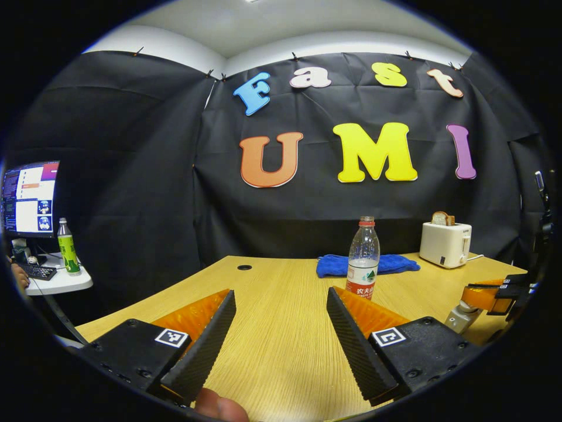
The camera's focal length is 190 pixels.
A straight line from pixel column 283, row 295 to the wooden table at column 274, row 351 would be 20.0 centimeters long.
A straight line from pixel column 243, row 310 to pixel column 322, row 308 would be 15.6 centimeters long.
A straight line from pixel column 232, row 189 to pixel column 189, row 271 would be 47.7 centimeters long.
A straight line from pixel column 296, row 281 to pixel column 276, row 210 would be 35.5 centimeters long.
